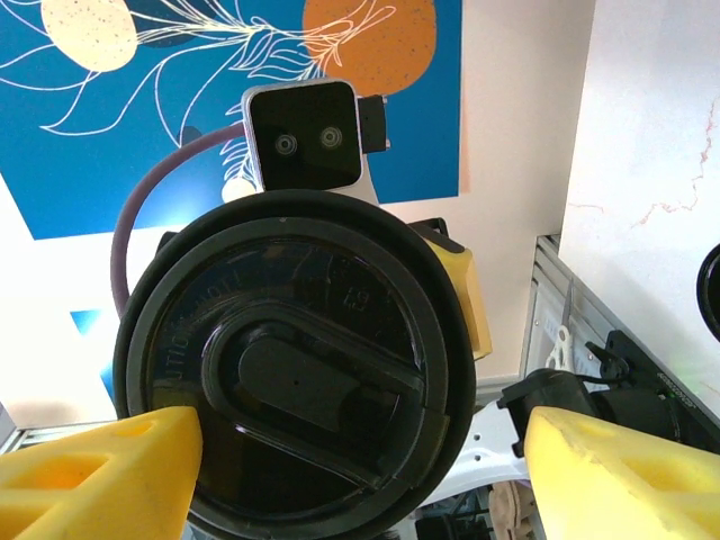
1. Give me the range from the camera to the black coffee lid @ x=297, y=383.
About 9.2 centimeters from the camera.
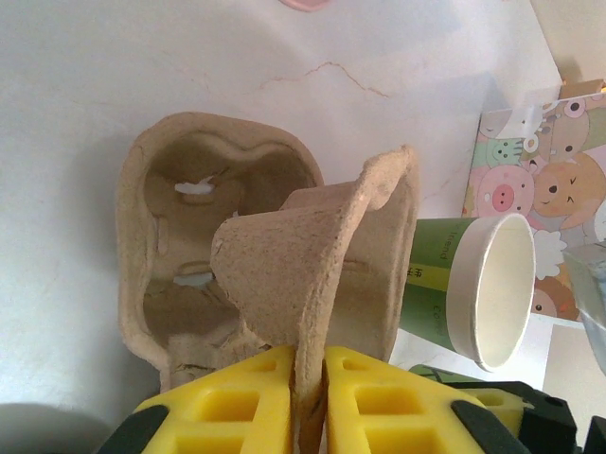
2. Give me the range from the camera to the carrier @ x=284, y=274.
About 9.7 centimeters from the camera.
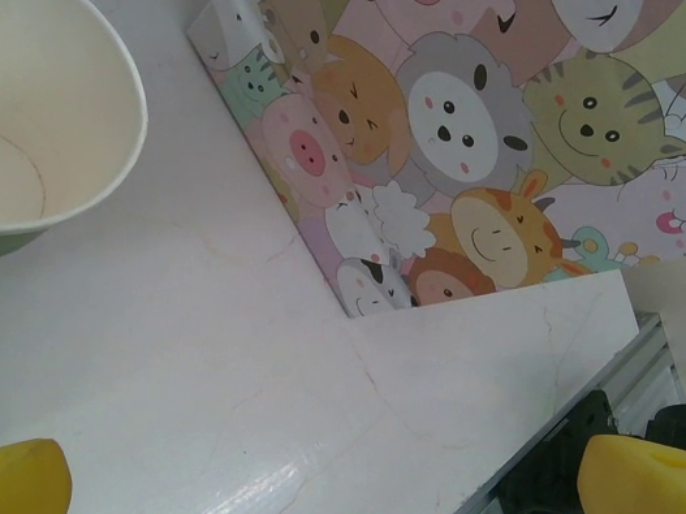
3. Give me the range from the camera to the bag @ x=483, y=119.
About 22.1 centimeters from the camera.
